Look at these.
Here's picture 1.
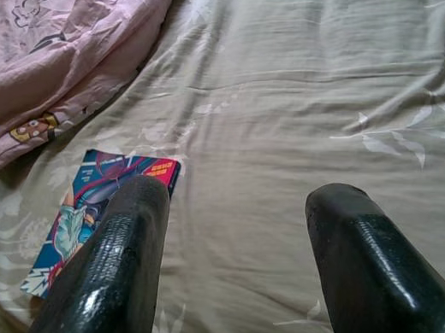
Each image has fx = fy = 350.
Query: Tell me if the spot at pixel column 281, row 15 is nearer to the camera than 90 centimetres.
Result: Yep.
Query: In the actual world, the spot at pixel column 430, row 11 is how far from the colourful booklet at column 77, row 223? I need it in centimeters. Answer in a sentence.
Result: The actual distance between the spot at pixel column 430, row 11 and the colourful booklet at column 77, row 223 is close to 55.5 centimetres.
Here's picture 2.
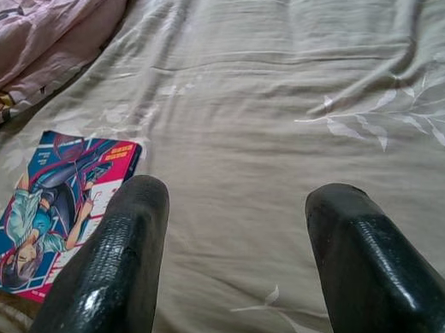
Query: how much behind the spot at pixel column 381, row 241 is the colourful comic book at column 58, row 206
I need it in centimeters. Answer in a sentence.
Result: The range offset of the colourful comic book at column 58, row 206 beyond the spot at pixel column 381, row 241 is 34.5 centimetres.
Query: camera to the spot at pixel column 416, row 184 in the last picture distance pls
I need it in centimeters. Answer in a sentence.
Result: As far as I can tell, the spot at pixel column 416, row 184 in the last picture is 34.2 centimetres from the camera.
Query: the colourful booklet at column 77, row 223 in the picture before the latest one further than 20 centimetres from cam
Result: Yep.
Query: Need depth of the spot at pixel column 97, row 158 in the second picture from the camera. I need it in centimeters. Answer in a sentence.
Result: The camera is separated from the spot at pixel column 97, row 158 in the second picture by 43.2 centimetres.
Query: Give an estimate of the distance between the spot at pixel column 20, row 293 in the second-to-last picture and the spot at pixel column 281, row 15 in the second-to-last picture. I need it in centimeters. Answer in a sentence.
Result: The straight-line distance between the spot at pixel column 20, row 293 in the second-to-last picture and the spot at pixel column 281, row 15 in the second-to-last picture is 54.8 centimetres.
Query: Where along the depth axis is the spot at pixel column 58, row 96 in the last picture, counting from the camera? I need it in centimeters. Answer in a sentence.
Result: The z-distance from the camera to the spot at pixel column 58, row 96 in the last picture is 50.7 centimetres.
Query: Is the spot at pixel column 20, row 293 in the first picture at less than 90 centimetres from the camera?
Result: Yep.
